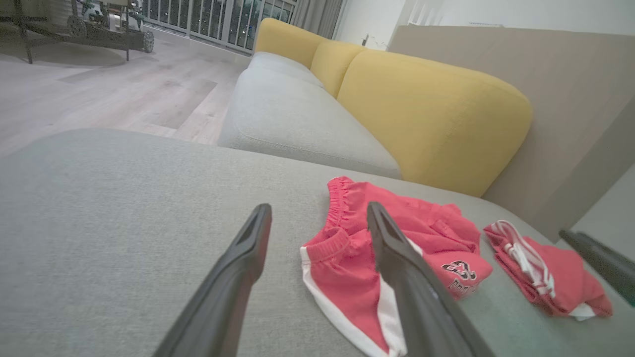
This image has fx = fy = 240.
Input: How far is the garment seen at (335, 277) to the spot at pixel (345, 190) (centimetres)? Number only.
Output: 13.9
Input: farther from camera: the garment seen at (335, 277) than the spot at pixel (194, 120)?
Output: no
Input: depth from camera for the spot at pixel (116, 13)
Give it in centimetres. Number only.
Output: 210.5
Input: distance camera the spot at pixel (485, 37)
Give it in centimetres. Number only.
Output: 100.5
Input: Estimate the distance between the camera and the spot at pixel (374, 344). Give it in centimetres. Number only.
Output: 20.9
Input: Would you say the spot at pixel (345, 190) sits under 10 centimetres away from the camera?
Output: no
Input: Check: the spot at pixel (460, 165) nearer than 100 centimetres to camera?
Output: yes
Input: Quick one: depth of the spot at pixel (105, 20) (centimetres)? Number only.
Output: 209.4
